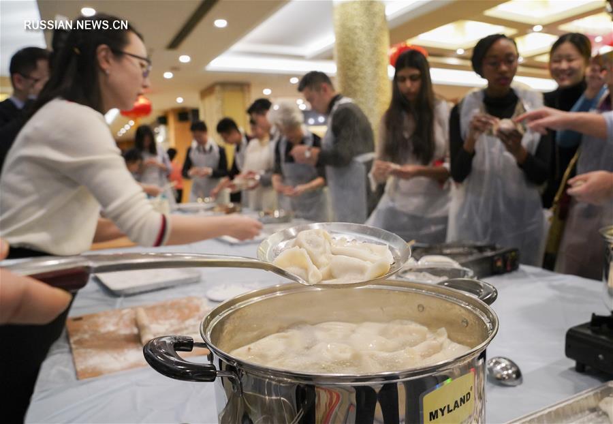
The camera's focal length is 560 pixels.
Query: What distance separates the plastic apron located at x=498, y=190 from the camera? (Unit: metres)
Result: Depth: 2.043 metres.
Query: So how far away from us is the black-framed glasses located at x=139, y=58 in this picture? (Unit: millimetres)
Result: Around 1478 millimetres.
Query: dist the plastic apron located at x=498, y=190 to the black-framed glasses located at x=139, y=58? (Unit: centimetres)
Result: They're about 131.4 centimetres apart.
